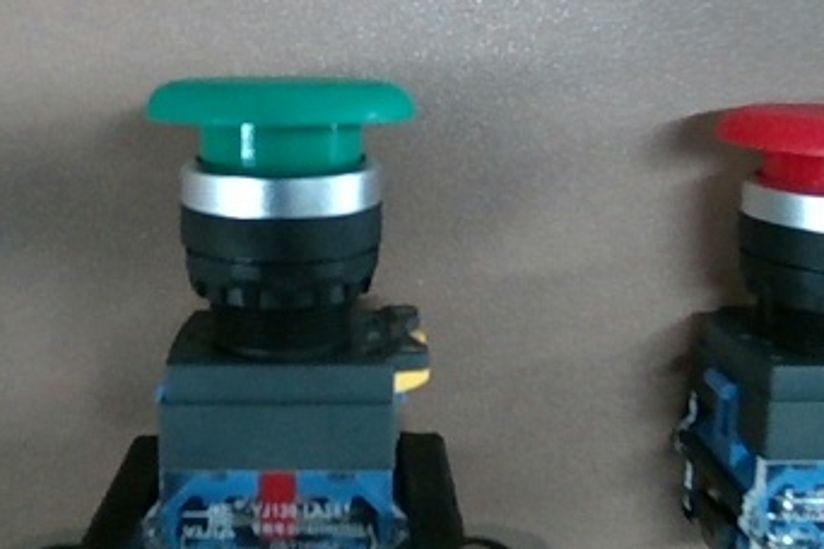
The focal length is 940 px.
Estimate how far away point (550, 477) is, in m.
0.167
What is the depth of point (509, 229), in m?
0.163
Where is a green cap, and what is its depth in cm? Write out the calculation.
Position in the image: (271, 128)
Edge pixels: (280, 78), (280, 176)
Size in the image = 176 − 78 = 98 px
Actual size ≈ 1.4 cm
Depth = focal length × actual size ÷ size in the image = 940 × 1.4 ÷ 98 = 13.4 cm
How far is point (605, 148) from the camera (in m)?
0.163
